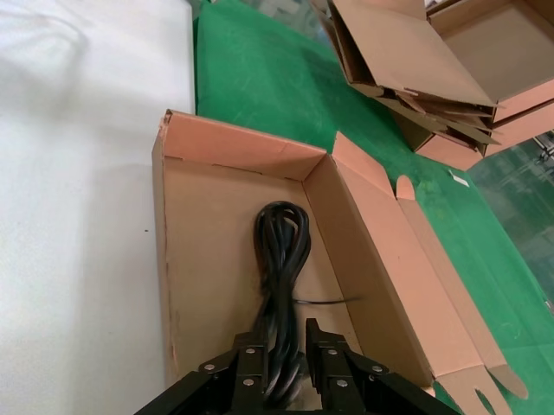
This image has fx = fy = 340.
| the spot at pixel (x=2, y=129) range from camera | 268 mm. |
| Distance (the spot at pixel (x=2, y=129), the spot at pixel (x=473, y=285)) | 548 mm. |
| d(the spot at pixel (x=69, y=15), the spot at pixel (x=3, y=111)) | 192 mm. |
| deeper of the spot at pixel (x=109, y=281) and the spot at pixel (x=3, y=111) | The spot at pixel (x=3, y=111). |
